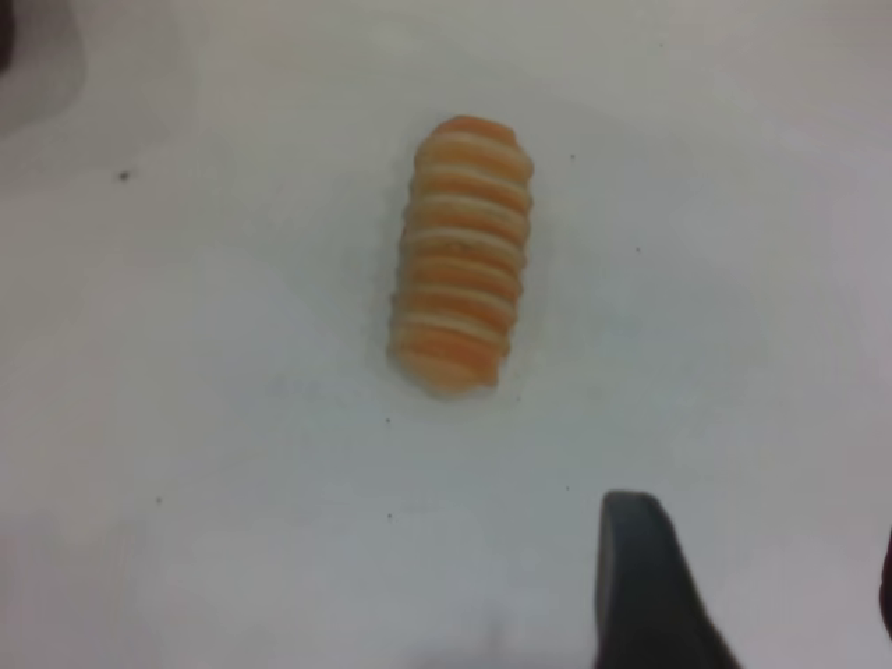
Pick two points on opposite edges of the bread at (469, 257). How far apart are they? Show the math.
True span: about 6.3 cm
Opposite edges: (398, 249), (524, 264)
Apparent span = sqrt((524 - 398)^2 + (264 - 249)^2) = 127 px
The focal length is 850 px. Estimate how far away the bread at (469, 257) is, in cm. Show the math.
Distance from the camera = focal length * true span / apparent span = 850 * 6.3 / 127 = 42.2 cm
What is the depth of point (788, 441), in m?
0.429
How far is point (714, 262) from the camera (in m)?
0.460
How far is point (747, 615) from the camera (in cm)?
39.8
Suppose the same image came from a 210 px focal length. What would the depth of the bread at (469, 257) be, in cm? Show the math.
Distance from the camera = focal length * true span / apparent span = 210 * 6.3 / 127 = 10.4 cm
